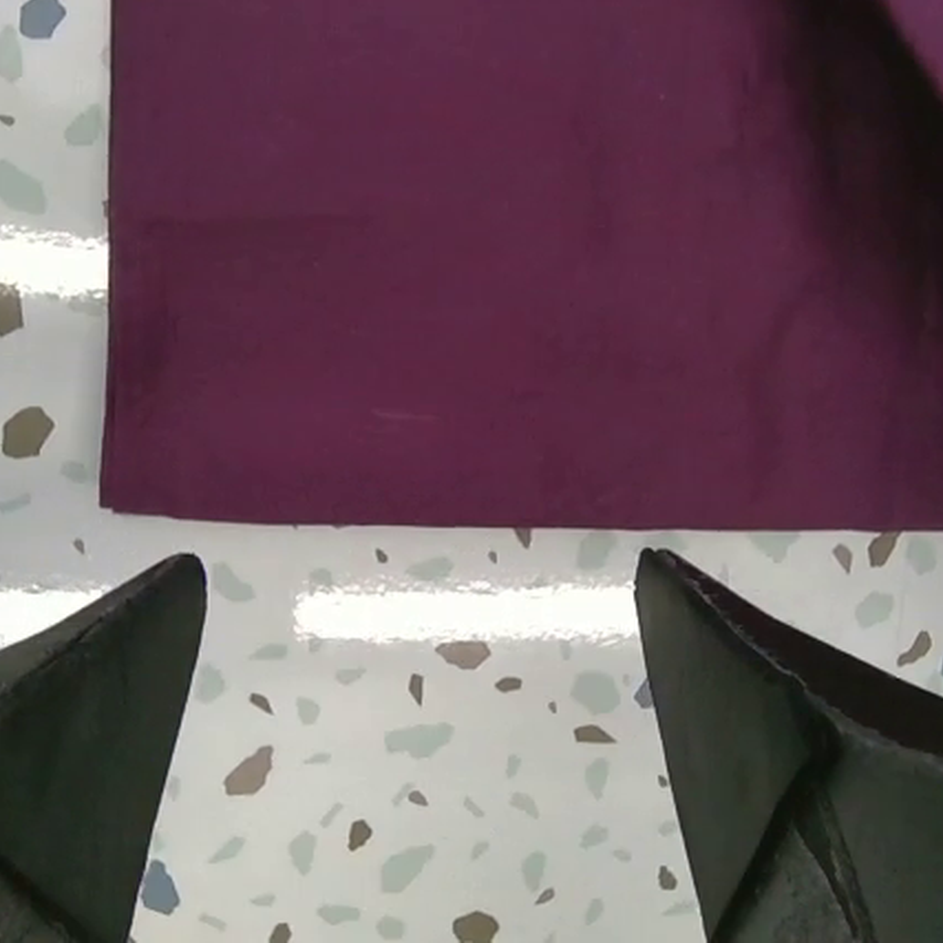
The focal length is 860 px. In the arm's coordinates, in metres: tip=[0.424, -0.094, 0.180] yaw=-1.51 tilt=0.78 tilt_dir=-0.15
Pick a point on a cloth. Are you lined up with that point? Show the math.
Cloth: at (546, 204)
Spot straight below the gripper: (349, 449)
Gap right in the picture ≈ 0.072 m
Gap up in the picture ≈ 0.089 m
Picture right, in the arm's axes = (cos(yaw), sin(yaw)) = (cos(-1.51), sin(-1.51)) = (0.061, -0.998)
Picture up, in the arm's axes = (-sin(yaw), cos(yaw)) = (0.998, 0.061)
Move = gap right × picture right + gap up × picture up = 0.072 × (0.061, -0.998) + 0.089 × (0.998, 0.061) = (0.093, -0.066) m
Target = tip + move = (0.424, -0.094) + (0.093, -0.066) = (0.517, -0.160) m
Length of the move = √(0.093² + (-0.066)²) = 0.114 m
Lined up (within 0.02 m)? 0.114 ≥ 0.02, so no
